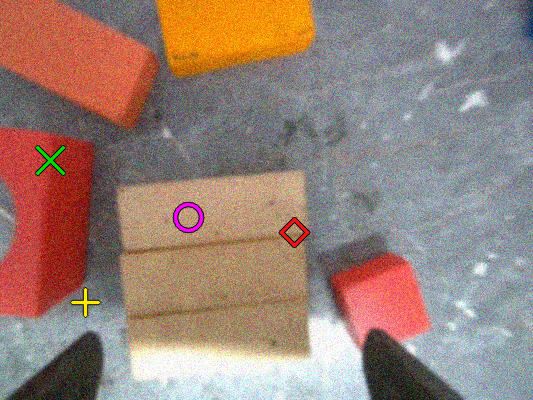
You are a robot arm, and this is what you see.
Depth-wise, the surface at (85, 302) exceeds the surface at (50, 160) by 3.3 cm.
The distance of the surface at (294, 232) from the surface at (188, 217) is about 4.3 cm.
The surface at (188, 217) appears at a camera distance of 10.6 cm.
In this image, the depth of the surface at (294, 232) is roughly 11.2 cm.
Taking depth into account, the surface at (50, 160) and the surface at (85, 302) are 6.7 cm apart.
